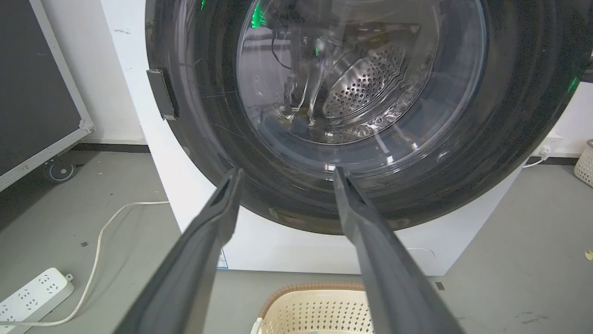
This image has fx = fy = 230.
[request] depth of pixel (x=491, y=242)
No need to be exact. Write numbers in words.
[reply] Sixty-five centimetres.
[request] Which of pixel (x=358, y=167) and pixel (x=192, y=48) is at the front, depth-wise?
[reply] Pixel (x=192, y=48).
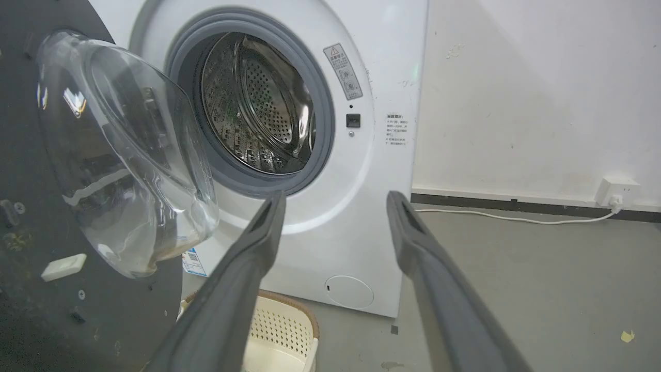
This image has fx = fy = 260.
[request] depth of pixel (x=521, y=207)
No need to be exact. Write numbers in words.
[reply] Eighty-nine centimetres.
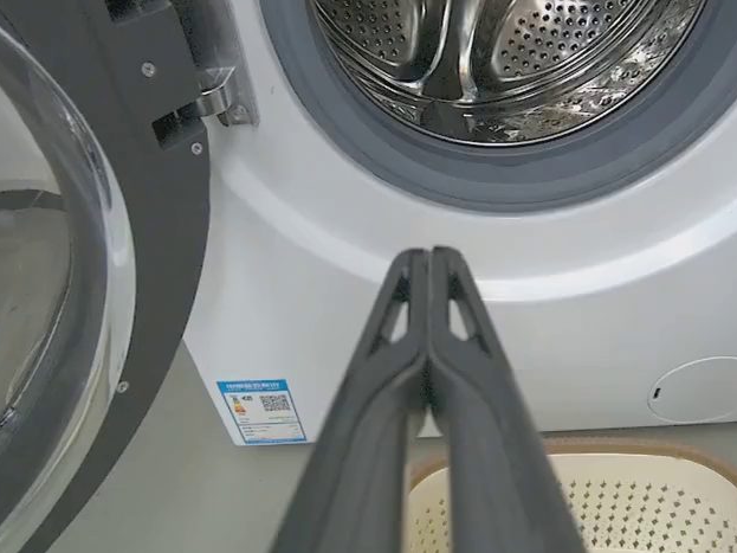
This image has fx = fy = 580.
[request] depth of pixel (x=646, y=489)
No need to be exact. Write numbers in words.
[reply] Forty-eight centimetres.
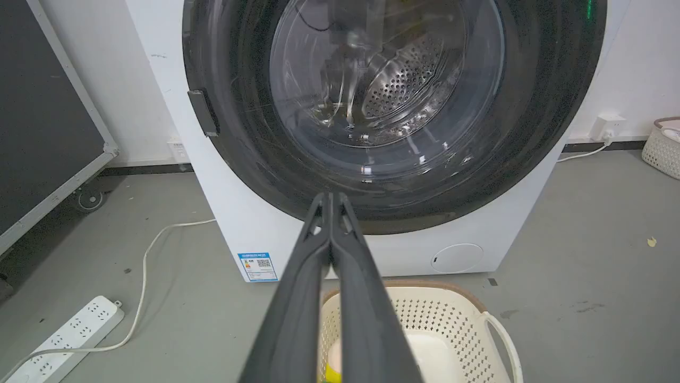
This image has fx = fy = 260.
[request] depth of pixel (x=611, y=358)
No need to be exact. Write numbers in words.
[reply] Forty-eight centimetres.
